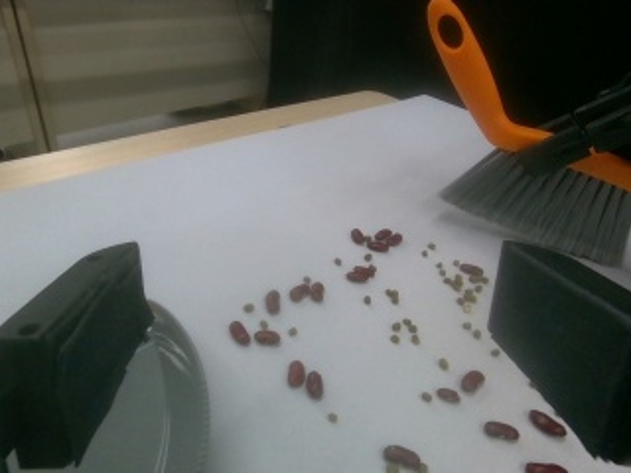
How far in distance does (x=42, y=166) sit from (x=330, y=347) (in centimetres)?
34.4

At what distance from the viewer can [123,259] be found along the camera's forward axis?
8.3 centimetres

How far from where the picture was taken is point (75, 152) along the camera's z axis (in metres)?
0.430

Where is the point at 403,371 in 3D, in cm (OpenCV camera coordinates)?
(4.8, 7.4, 24.0)

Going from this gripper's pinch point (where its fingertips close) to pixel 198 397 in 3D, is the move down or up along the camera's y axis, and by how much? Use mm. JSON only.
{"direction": "down", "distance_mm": 63}

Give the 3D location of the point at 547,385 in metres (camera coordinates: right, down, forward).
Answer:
(0.043, 0.028, 0.083)

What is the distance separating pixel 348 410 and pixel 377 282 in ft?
0.339

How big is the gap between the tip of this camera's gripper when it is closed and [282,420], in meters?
0.123

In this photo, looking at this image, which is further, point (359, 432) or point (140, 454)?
point (359, 432)

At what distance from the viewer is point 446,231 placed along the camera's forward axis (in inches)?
14.28

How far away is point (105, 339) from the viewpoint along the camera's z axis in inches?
2.84

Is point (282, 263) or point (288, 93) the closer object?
point (282, 263)

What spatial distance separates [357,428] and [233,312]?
0.097 meters

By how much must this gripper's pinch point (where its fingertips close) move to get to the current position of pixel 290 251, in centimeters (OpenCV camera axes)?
(-1.8, 0.3, 19.9)

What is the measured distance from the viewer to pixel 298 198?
0.375m

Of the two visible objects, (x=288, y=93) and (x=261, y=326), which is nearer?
(x=261, y=326)

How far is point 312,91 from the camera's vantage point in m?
1.503

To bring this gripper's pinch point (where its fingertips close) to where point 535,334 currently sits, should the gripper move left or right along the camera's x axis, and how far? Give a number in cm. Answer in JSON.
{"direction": "right", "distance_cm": 4.3}

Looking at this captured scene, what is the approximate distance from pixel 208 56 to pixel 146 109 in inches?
11.71

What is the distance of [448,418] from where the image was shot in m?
0.221

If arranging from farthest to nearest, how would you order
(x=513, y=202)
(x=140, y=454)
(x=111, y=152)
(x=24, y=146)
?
(x=24, y=146) → (x=111, y=152) → (x=513, y=202) → (x=140, y=454)

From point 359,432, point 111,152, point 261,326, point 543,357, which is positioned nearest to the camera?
point 543,357

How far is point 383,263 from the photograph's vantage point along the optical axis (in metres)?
0.317

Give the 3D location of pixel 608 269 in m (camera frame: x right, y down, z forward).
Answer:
(0.225, 0.025, 0.350)

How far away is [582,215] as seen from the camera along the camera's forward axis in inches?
14.37

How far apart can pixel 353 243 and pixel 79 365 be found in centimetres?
27.6

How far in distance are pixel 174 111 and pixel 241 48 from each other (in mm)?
351
